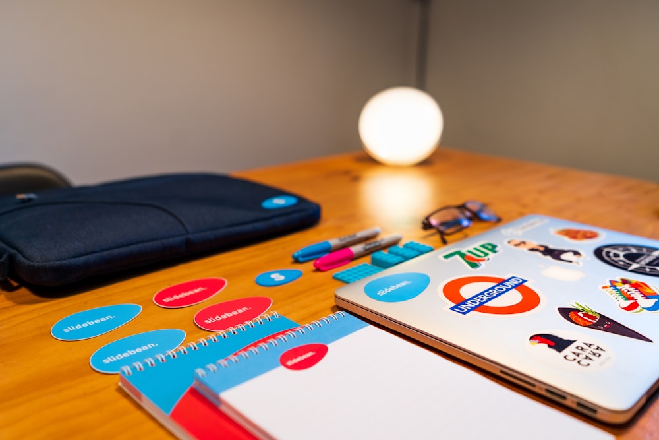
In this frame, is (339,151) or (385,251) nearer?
(385,251)

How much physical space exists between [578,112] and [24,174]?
5.51 feet

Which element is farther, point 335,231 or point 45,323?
point 335,231

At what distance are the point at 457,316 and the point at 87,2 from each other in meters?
1.41

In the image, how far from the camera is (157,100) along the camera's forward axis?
1688 millimetres

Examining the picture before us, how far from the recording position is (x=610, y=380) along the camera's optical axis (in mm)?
423

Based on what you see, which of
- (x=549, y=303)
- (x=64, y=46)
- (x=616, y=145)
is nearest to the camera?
(x=549, y=303)

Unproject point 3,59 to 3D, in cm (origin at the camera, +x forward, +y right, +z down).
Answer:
(138, -83, -41)

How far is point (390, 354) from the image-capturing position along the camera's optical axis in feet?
1.55

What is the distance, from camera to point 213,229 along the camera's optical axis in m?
0.76

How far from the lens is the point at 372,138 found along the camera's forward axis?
1.28m

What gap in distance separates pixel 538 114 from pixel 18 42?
1.66 metres

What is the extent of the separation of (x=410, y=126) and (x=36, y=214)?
2.57 ft

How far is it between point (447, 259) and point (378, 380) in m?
0.28

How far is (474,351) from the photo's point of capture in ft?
1.55

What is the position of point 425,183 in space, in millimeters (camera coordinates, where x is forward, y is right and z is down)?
(1163, 206, -79)

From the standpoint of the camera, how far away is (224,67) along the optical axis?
182 cm

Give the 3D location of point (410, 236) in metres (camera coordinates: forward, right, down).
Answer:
(0.83, 0.12, 0.03)

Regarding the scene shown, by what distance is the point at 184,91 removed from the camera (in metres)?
1.74

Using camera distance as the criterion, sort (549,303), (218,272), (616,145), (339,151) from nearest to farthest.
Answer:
(549,303) < (218,272) < (616,145) < (339,151)

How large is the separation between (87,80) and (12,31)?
214mm

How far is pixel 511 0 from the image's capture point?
195cm
